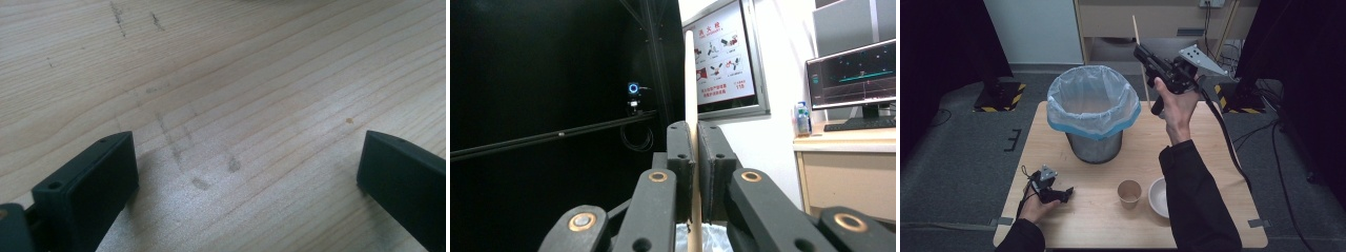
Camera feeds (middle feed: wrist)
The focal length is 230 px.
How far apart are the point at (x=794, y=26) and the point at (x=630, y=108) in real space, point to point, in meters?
1.205 meters.

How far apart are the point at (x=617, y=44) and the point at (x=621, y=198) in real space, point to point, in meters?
0.993 meters.

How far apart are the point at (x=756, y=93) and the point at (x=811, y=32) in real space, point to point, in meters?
0.783 meters.

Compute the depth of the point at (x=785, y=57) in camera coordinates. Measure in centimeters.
136.0 centimeters.

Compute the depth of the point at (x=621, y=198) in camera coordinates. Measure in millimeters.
1481 millimeters.

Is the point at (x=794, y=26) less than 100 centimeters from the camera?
No.

